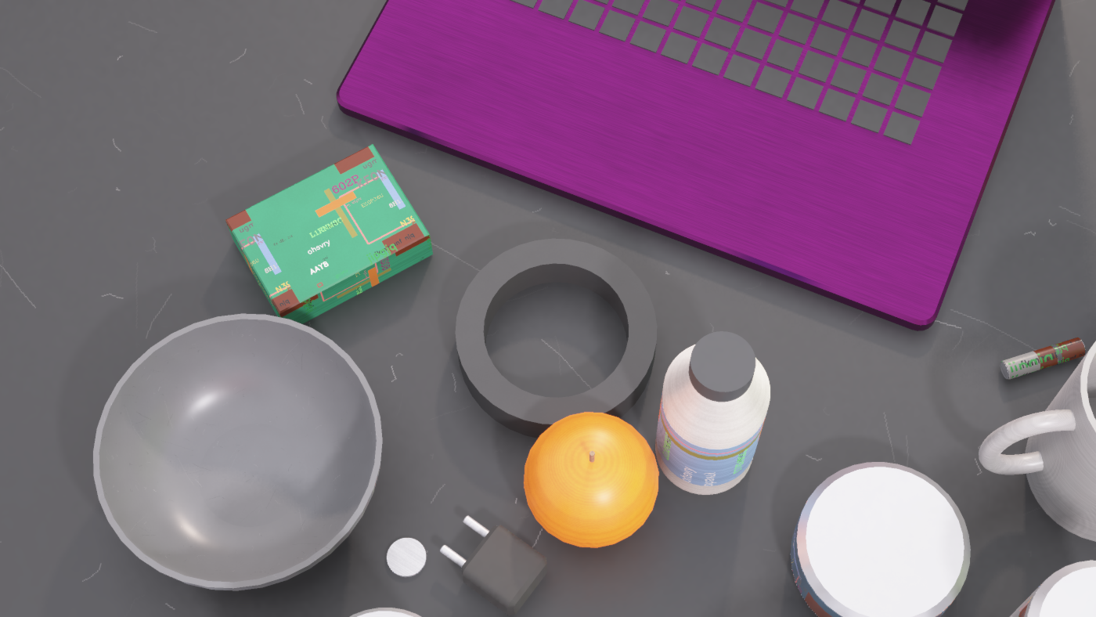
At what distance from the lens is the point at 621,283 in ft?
3.035

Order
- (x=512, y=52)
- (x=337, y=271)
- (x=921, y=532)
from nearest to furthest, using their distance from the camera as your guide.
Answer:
1. (x=921, y=532)
2. (x=337, y=271)
3. (x=512, y=52)

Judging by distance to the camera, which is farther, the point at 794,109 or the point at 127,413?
the point at 794,109

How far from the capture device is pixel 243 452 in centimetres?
91.1

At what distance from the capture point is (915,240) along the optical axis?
94.6 centimetres

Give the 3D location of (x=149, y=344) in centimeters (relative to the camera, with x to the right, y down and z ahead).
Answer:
(-21.4, 1.9, 94.0)

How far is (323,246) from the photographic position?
0.933m

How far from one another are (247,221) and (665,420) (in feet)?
0.844

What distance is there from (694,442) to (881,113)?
0.826ft

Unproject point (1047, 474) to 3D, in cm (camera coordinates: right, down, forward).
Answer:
(24.9, 8.3, 87.4)

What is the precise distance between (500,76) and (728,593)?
31.8 cm

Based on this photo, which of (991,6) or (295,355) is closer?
(295,355)

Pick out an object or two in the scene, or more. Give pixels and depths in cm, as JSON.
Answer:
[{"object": "box", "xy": [330, 236], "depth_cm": 93.5}, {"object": "bowl", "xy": [238, 452], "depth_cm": 91.1}]

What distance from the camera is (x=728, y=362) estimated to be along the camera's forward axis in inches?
31.56

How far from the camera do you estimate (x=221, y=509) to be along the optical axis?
35.39 inches

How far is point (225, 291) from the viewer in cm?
95.2

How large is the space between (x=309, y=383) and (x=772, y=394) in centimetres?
24.3

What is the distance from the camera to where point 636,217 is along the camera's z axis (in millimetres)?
956
